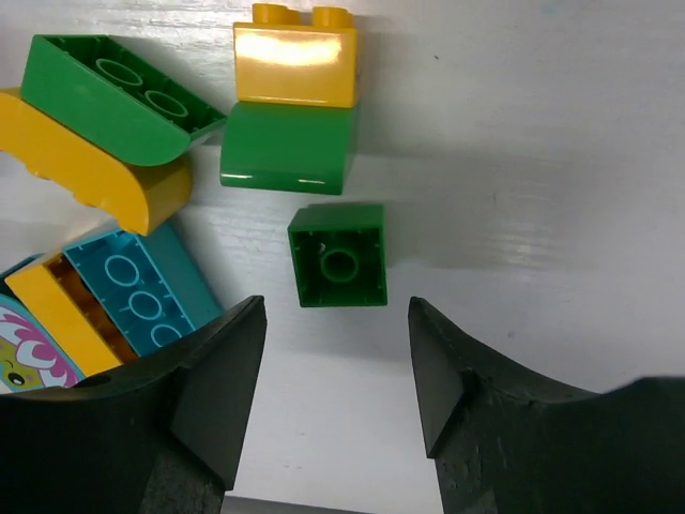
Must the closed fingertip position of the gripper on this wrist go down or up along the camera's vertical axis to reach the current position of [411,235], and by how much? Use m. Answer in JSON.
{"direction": "up", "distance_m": 0.026}

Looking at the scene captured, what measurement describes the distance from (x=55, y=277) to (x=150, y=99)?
7.4cm

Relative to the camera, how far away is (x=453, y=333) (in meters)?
0.107

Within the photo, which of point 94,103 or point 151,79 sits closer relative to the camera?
point 94,103

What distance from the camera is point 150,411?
0.221ft

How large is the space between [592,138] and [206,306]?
0.507 ft

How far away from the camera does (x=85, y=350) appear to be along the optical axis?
0.522 feet

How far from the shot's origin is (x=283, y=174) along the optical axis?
0.344 ft

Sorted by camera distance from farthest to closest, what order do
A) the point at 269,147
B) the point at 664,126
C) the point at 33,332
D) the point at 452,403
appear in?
the point at 33,332
the point at 664,126
the point at 269,147
the point at 452,403

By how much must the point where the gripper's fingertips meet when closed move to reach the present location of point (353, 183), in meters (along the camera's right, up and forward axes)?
(0.006, 0.044, 0.003)

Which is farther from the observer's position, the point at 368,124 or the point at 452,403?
the point at 368,124

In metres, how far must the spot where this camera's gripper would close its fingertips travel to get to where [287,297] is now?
0.035

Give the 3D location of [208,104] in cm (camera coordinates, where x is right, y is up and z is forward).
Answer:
(-4.9, 5.1, 14.4)

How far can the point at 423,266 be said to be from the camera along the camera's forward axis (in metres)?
0.165

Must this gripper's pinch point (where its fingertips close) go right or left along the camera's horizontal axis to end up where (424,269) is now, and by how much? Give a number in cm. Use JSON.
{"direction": "right", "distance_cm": 3.4}

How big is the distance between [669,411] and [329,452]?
0.691 ft

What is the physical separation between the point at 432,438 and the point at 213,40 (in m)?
0.136

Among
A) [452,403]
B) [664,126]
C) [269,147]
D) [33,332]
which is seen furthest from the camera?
[33,332]

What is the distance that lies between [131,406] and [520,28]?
13.9 centimetres

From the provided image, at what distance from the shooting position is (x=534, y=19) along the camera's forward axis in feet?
0.408

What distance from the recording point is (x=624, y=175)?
0.466 feet

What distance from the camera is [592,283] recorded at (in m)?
0.161

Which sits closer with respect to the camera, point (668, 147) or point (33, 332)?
point (668, 147)

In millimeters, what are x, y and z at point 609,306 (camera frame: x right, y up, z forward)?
(102, -21, 165)

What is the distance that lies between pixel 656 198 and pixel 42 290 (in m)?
0.219

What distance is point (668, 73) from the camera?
0.127 meters

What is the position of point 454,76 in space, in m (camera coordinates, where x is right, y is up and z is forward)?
(0.033, 0.057, 0.133)
